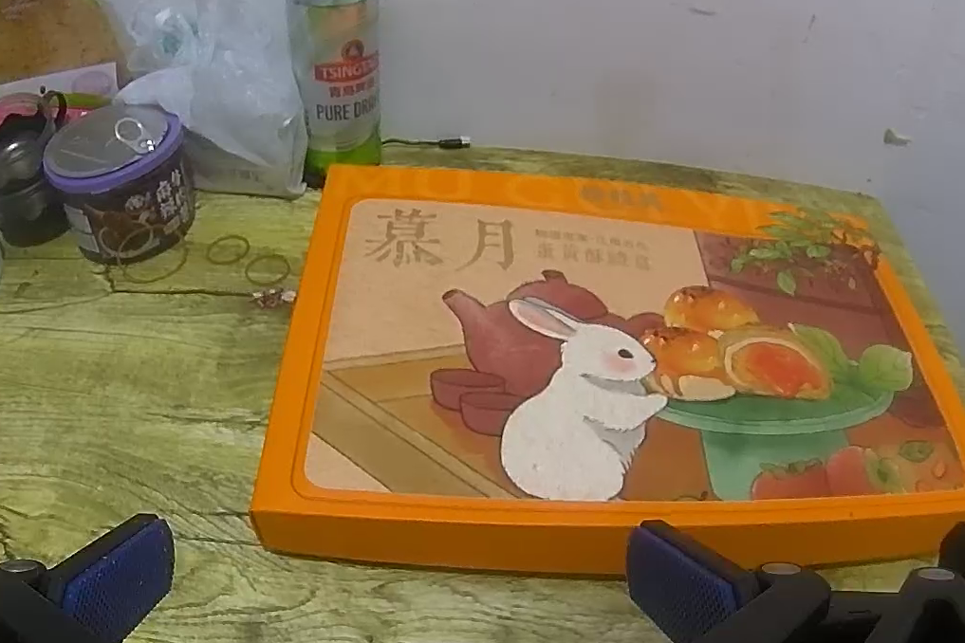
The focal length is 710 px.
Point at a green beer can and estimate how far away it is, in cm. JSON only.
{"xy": [334, 71], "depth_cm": 47.4}
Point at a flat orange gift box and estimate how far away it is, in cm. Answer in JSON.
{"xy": [607, 351], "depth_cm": 36.1}
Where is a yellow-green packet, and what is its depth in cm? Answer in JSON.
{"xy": [28, 5], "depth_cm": 48.9}
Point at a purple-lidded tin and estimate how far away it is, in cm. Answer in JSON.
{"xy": [120, 185], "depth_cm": 44.1}
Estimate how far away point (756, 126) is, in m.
0.53
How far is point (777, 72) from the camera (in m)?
0.49
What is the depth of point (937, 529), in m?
0.29
